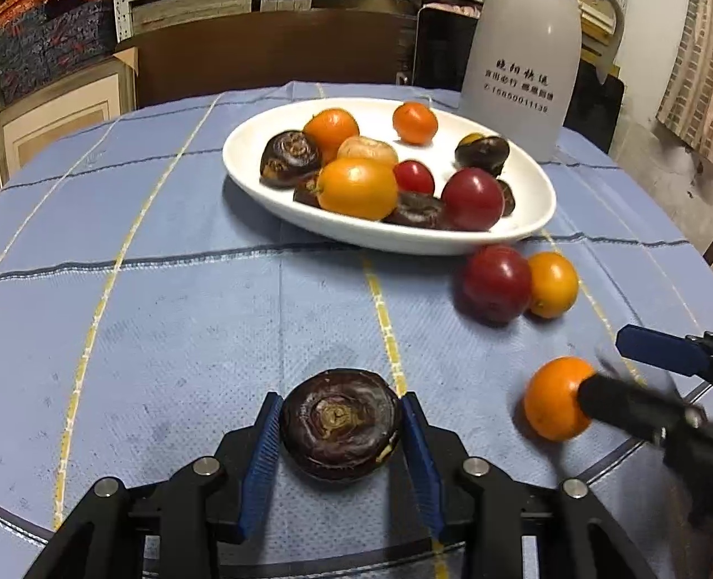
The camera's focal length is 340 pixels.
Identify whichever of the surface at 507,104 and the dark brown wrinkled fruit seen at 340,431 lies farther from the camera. the surface at 507,104
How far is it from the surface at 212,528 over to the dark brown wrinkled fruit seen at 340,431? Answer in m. 0.052 m
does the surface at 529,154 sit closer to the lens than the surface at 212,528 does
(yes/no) no
